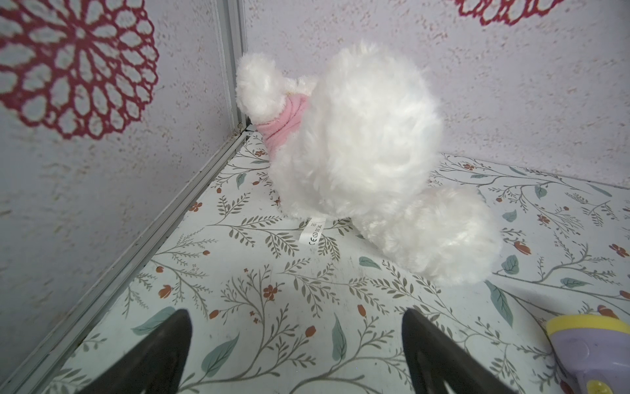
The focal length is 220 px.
[request] Please determine how far apart the spot at pixel (116,338) and the spot at pixel (420,266) are. (Unit: mm) Answer in JSON.
[reply] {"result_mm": 239}
[request] Compute the depth of the spot at pixel (76,95) in camera coordinates. (Unit: mm) Answer in JSON.
[reply] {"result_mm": 202}
[request] Could you estimate how far the spot at pixel (248,301) is from the camera? (Unit: mm) Answer in JSON.
[reply] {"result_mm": 199}
[request] Quick one: the spot at pixel (116,338) or the spot at pixel (526,219), which is farther out from the camera? Answer in JSON.
[reply] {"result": "spot at pixel (526,219)"}
